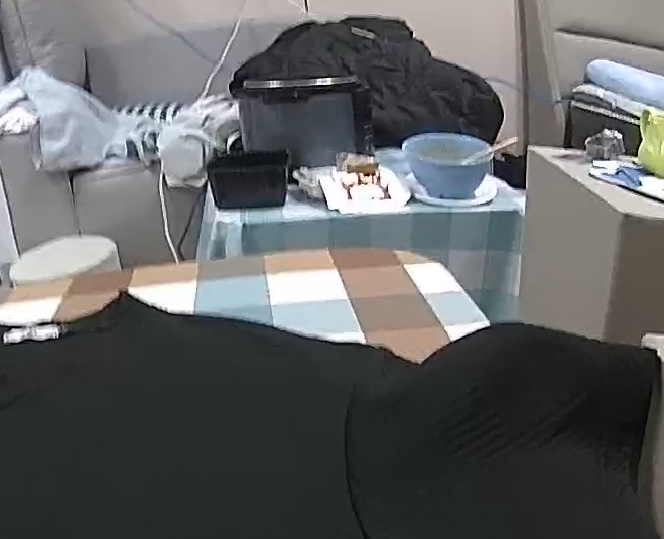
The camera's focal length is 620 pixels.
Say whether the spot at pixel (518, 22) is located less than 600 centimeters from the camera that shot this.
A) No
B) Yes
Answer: B
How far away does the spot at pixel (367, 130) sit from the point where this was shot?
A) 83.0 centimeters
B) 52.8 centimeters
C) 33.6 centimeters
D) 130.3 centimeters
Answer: D
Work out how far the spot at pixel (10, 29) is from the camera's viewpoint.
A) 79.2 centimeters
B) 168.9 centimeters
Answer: B
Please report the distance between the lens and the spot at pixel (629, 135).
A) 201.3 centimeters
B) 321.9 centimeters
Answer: A
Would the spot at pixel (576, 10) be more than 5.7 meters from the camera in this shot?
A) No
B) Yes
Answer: A
